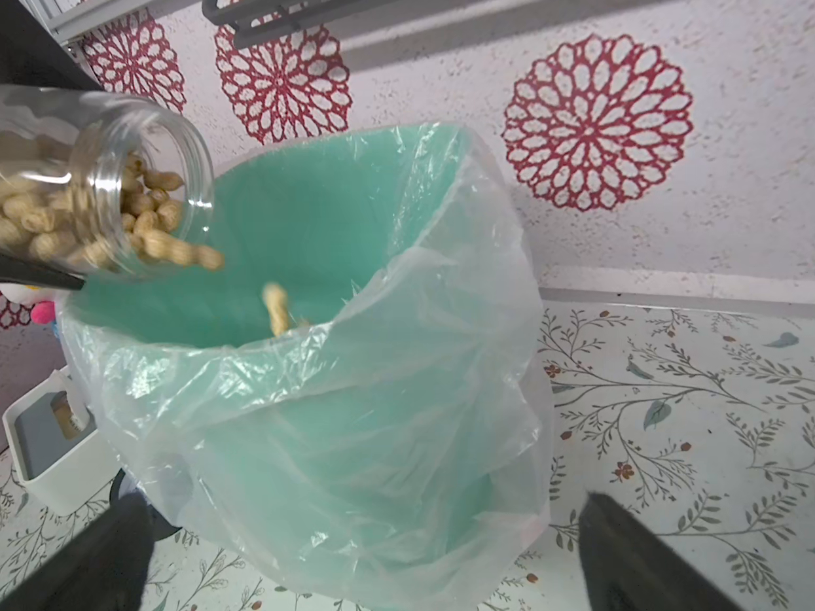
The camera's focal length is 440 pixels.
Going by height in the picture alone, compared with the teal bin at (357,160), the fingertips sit lower.
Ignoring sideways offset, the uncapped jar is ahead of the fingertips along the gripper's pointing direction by 4.5 inches.
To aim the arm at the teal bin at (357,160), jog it 0.4 inches left and 0.4 inches up.
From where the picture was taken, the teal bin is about 13.0 inches away.
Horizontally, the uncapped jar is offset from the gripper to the left.
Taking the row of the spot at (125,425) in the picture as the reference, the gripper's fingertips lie below it.
